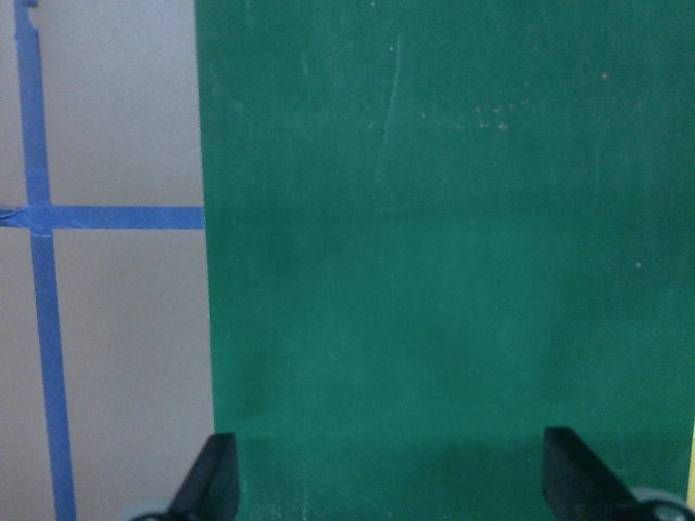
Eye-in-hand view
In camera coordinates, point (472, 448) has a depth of 15.9 centimeters.
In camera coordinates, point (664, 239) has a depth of 14.9 centimeters.
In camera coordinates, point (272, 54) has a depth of 14.4 centimeters.
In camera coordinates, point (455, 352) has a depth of 15.5 centimeters.
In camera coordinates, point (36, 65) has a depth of 21.2 centimeters.
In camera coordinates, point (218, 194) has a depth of 14.9 centimeters.
